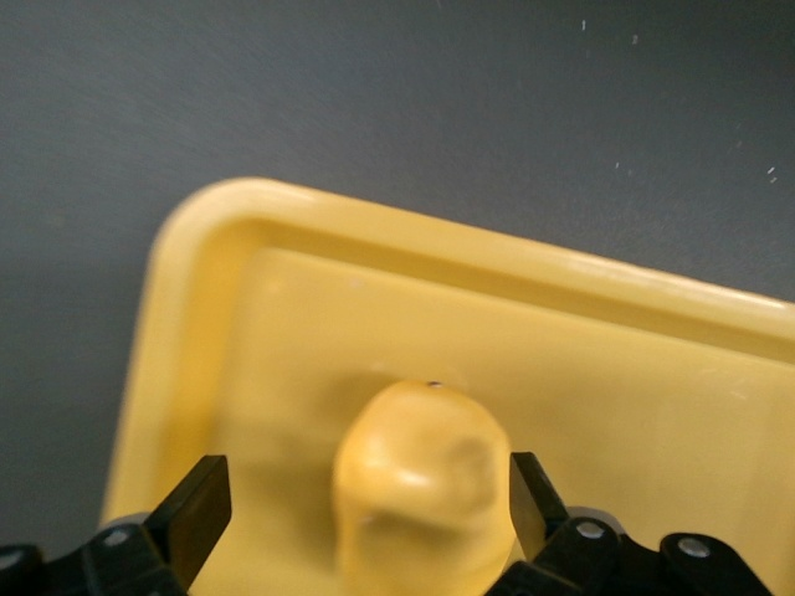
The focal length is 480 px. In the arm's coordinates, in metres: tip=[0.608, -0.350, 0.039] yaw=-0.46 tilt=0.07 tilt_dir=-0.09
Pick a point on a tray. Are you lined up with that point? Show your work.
Tray: pixel (293, 298)
Going straight down, the gripper lands at: (371, 484)
Offset right in the picture ≈ -0.031 m
Offset up in the picture ≈ 0.063 m
Picture right, in the arm's axes = (cos(yaw), sin(yaw)) = (cos(-0.46), sin(-0.46)) = (0.896, -0.444)
Picture up, in the arm's axes = (-sin(yaw), cos(yaw)) = (0.444, 0.896)
Move = offset right × picture right + offset up × picture up = -0.031 × (0.896, -0.444) + 0.063 × (0.444, 0.896) = (0.000, 0.070) m
Goal = tip + move = (0.608, -0.350) + (0.000, 0.070) = (0.608, -0.280) m
Distance to move = √(0.000² + 0.070²) = 0.070 m
Lined up (within 0.02 m)? 0.070 ≥ 0.02, so no
